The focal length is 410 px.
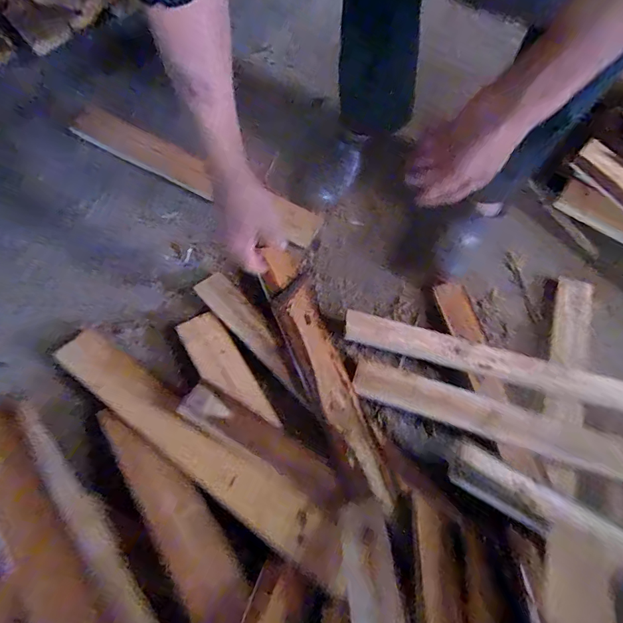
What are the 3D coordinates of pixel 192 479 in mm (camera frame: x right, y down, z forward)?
(-144, 204, 495)

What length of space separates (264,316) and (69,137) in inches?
17.71

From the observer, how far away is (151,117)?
72.5 centimetres

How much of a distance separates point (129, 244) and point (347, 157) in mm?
401

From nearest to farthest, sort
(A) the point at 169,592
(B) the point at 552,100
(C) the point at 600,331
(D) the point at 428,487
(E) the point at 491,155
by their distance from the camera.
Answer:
(B) the point at 552,100 < (E) the point at 491,155 < (A) the point at 169,592 < (D) the point at 428,487 < (C) the point at 600,331

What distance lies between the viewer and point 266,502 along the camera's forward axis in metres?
0.484

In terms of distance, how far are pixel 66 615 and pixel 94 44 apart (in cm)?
76.8

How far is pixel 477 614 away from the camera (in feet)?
1.341

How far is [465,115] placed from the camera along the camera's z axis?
405mm

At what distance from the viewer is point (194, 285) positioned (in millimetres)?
660

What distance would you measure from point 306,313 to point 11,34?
56.9 centimetres

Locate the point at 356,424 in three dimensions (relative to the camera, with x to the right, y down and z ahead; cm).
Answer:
(6.0, 14.9, 54.3)

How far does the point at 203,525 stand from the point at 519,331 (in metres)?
0.526

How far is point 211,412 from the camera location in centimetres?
50.5

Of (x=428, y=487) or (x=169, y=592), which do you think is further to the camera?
(x=428, y=487)

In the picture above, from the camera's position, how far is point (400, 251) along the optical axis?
26.88 inches

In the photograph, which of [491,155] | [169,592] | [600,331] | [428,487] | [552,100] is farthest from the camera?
[600,331]

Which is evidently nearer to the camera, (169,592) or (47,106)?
(169,592)

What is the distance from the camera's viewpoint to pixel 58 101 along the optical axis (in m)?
0.653

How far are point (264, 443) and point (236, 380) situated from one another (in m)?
0.097

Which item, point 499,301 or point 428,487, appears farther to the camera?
point 499,301

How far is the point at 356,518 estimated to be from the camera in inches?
18.56

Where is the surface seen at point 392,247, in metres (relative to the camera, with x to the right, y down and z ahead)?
(0.137, -0.108, 0.686)
